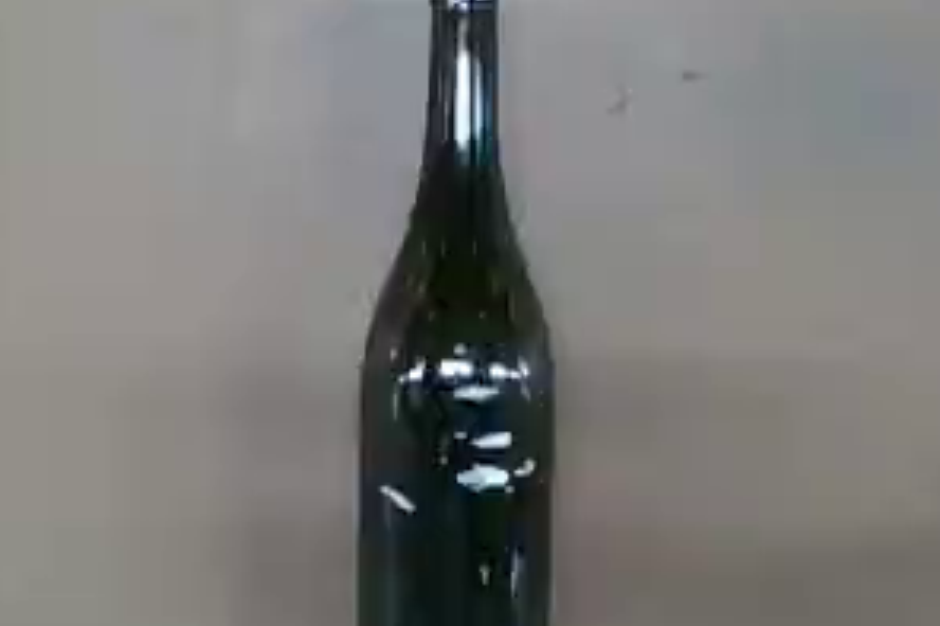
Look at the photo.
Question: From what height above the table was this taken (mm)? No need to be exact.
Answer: roughly 573 millimeters

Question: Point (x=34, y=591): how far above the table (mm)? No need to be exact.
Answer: roughly 0 millimeters

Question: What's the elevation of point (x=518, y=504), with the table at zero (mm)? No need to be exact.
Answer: roughly 74 millimeters

